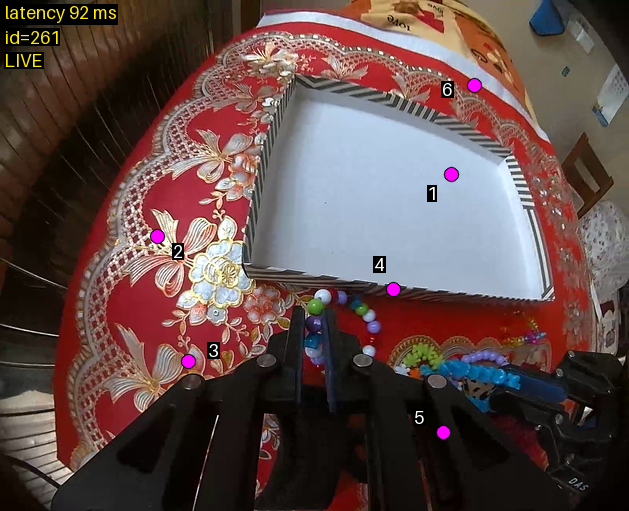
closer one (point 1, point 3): point 3
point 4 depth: 150 mm
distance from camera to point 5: 44 mm
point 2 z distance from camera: 173 mm
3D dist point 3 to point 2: 104 mm
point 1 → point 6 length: 276 mm
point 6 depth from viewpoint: 291 mm
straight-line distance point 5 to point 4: 111 mm
